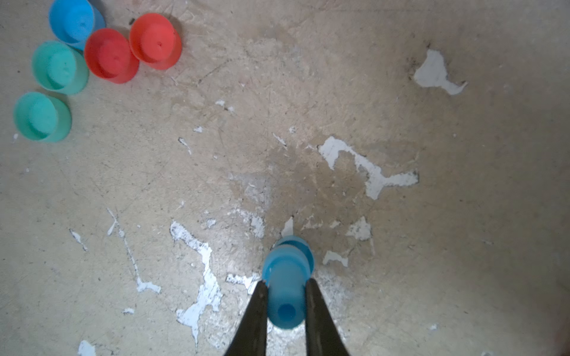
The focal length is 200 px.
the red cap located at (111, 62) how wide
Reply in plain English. Looks like 26 millimetres.
